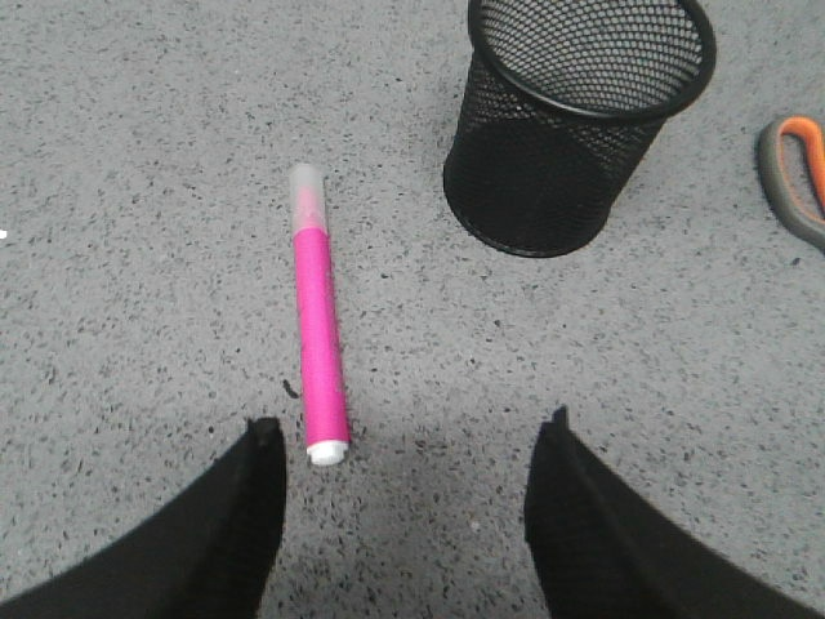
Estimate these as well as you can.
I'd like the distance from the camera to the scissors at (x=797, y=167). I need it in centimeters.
32.4 cm from the camera.
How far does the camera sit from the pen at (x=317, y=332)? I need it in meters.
The pen at (x=317, y=332) sits about 0.249 m away.
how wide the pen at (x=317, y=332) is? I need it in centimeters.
roughly 1.4 cm
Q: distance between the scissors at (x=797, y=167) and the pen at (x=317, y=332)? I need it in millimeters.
Roughly 255 mm in a straight line.
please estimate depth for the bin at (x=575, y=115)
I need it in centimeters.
About 20.6 cm from the camera.
